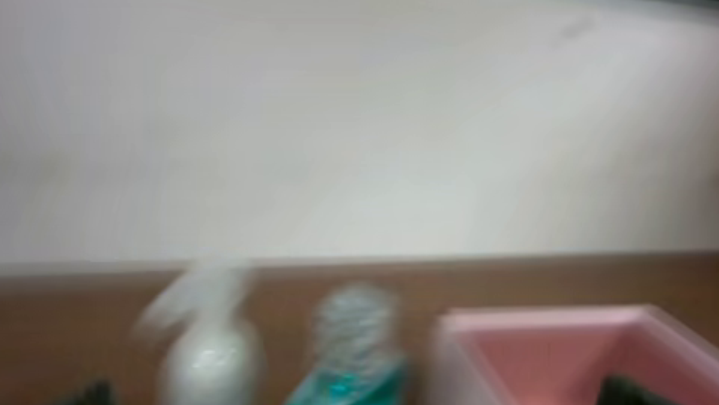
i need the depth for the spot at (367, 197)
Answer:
About 669 millimeters
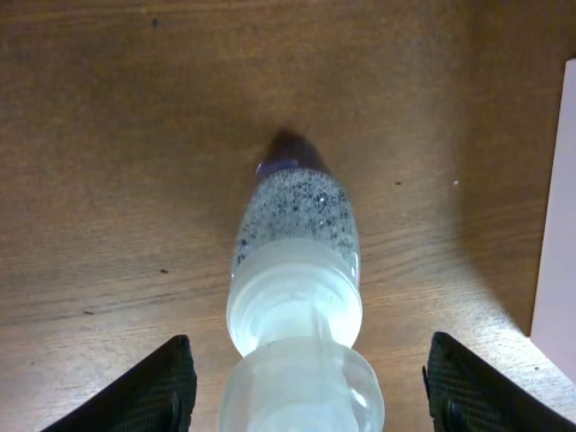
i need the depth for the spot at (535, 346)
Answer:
About 262 millimeters
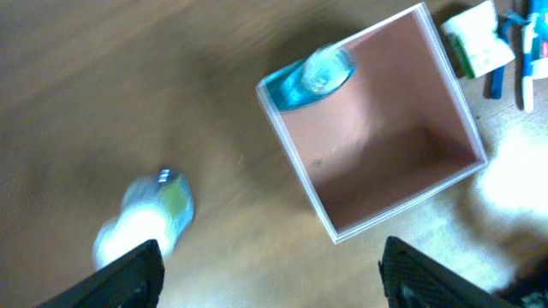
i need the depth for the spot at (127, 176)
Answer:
About 381 millimeters
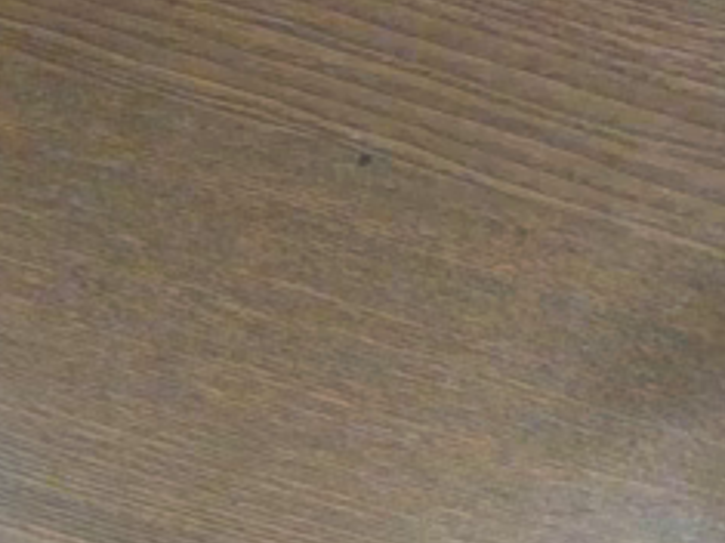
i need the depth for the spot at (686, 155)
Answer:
About 317 millimeters
